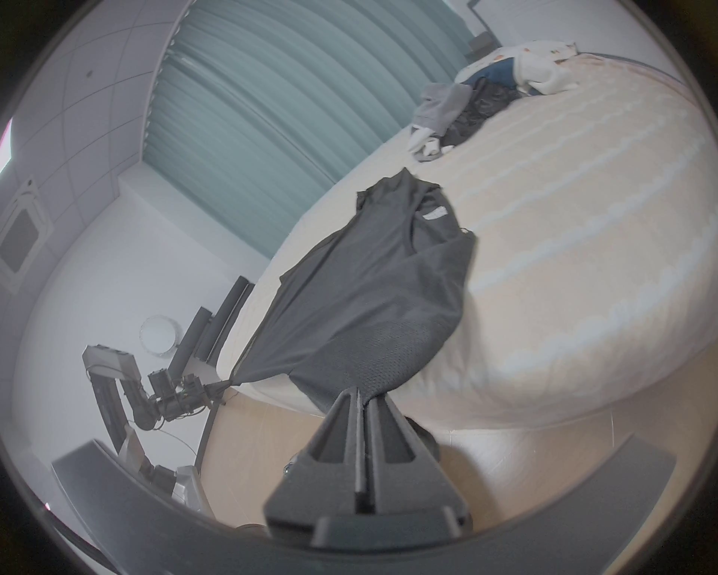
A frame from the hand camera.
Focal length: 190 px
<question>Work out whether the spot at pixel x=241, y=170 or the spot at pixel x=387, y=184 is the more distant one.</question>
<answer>It would be the spot at pixel x=241, y=170.</answer>
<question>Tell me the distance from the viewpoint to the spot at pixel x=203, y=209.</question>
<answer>I'd estimate 82.1 inches.</answer>
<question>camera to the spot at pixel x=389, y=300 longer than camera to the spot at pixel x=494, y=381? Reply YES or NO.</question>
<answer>YES</answer>
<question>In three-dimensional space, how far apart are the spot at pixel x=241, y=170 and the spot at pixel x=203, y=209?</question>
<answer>Best guess: 38.2 inches.</answer>
